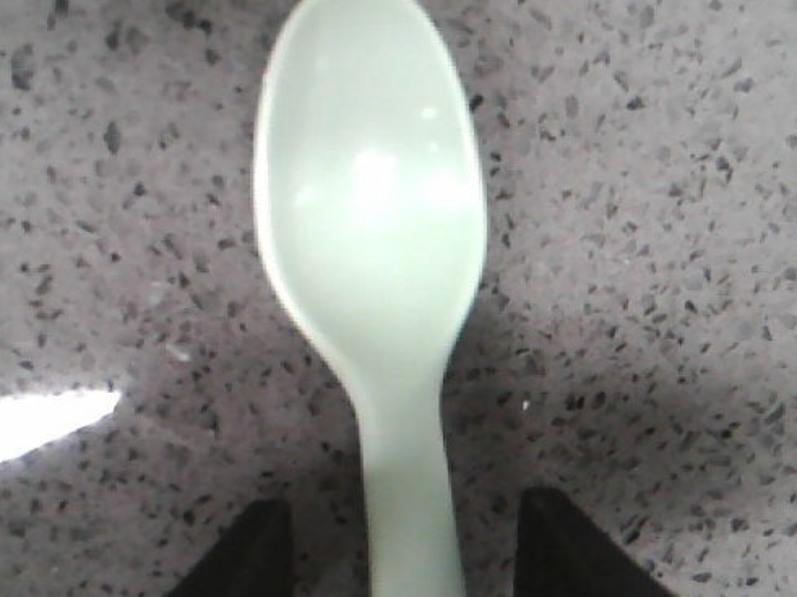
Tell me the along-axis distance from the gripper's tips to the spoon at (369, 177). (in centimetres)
1.3 cm
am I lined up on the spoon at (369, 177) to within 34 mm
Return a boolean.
False
